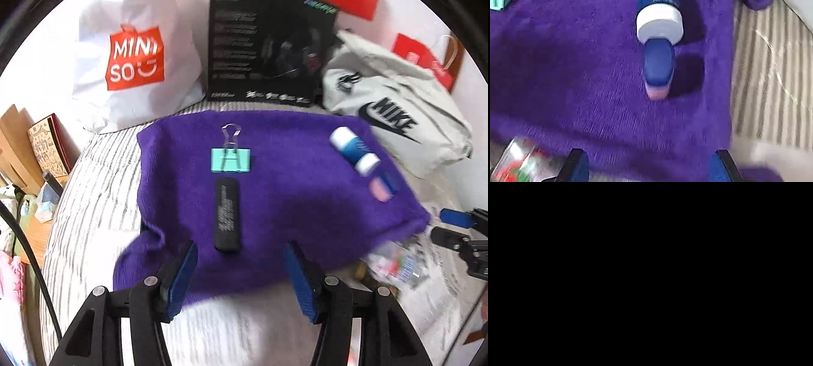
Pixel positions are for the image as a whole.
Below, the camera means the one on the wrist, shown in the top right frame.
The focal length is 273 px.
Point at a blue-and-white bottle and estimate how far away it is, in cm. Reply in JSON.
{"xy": [658, 2], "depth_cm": 19.9}
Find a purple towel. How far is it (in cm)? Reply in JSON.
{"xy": [573, 68], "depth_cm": 21.4}
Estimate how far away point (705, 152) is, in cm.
14.2
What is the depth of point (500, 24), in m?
0.24
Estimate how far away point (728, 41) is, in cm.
18.4
